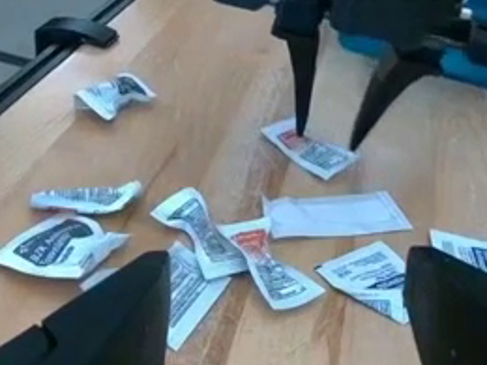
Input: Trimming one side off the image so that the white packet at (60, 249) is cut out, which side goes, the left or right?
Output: Left.
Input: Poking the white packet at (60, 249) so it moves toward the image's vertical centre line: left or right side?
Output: Left.
